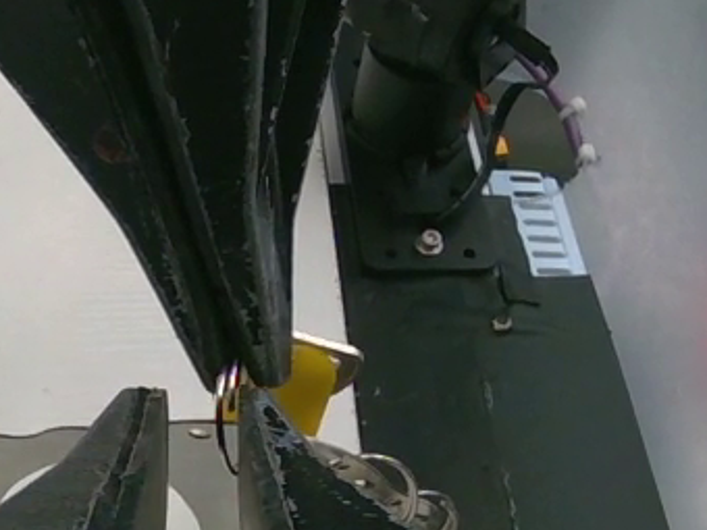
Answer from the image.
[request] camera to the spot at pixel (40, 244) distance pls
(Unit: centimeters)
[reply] 43.7
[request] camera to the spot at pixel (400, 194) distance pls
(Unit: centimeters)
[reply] 48.9
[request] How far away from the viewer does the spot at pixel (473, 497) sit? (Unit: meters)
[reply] 0.402
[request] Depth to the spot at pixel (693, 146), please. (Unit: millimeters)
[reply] 564
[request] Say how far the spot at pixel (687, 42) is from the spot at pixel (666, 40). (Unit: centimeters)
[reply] 1.4
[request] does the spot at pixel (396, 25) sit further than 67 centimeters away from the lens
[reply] No.
